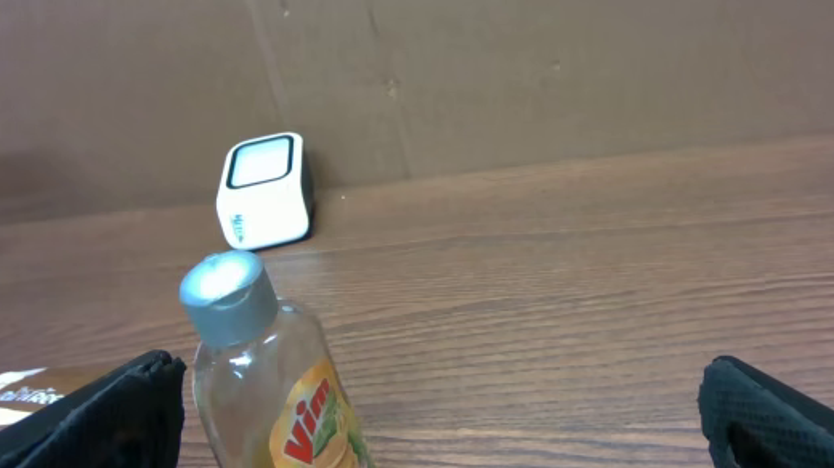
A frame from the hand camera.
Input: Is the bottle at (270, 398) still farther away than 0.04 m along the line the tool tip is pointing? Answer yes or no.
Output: Yes.
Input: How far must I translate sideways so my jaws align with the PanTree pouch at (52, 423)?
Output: 5.1 cm to the left.
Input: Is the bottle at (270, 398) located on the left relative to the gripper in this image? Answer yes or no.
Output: Yes.
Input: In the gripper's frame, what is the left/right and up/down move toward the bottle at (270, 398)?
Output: 7.0 cm to the left, then 8.4 cm down.
